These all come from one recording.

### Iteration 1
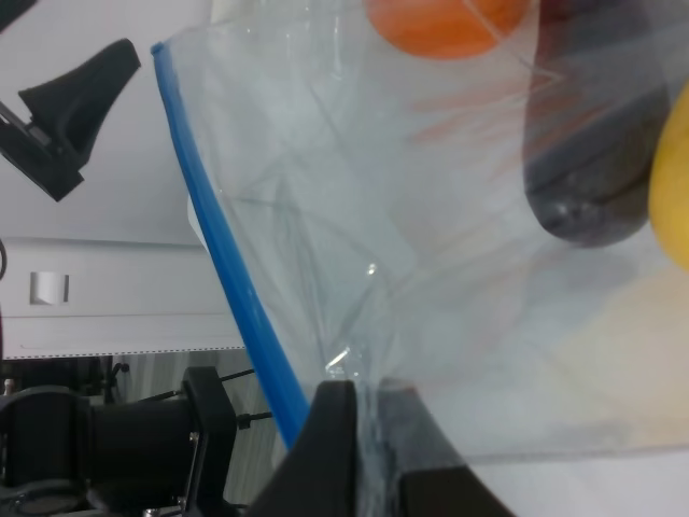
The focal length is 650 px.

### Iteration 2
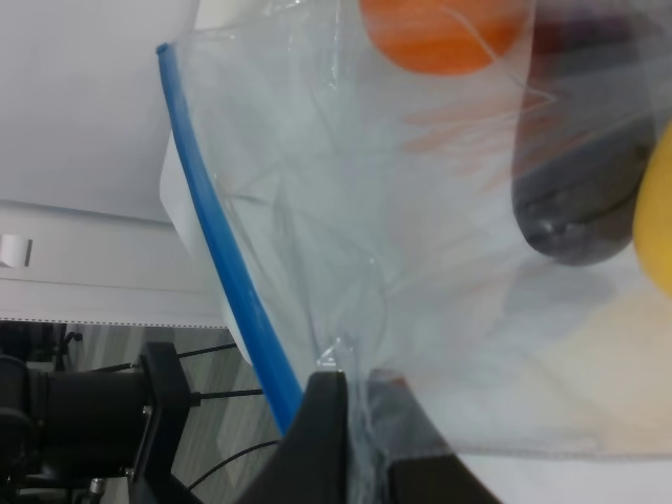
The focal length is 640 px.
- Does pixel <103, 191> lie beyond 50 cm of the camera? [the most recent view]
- Yes.
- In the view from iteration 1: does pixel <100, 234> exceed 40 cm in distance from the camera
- Yes.
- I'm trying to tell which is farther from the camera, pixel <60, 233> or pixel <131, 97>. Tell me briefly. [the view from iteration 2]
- Pixel <60, 233> sits farther back.
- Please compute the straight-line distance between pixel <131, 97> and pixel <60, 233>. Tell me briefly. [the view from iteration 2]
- Roughly 65.2 cm in a straight line.
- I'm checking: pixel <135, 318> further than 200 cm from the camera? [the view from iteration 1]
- No.
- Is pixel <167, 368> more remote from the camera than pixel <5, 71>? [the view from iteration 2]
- No.
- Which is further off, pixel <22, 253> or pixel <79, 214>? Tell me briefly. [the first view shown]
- Pixel <22, 253> is further away.
